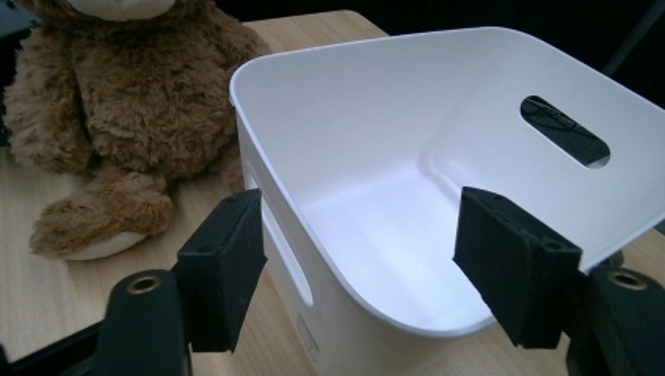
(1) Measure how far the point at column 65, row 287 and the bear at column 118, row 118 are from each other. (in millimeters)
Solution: 128
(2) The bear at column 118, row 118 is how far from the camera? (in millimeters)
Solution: 245
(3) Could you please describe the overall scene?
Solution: A white, open-topped bin with rounded corners and cut-out handles stands on a light wooden surface, and a fluffy brown stuffed animal sits to its left. Two black gripper jaws extend into the foreground from either side. The background is dark.
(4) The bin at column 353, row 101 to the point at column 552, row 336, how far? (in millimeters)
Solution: 235
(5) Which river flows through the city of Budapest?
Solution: The Danube
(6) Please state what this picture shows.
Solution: The picture shows an empty white plastic bin beside a brown plush toy on a light wooden surface, with the black jaws of a gripper in the foreground.
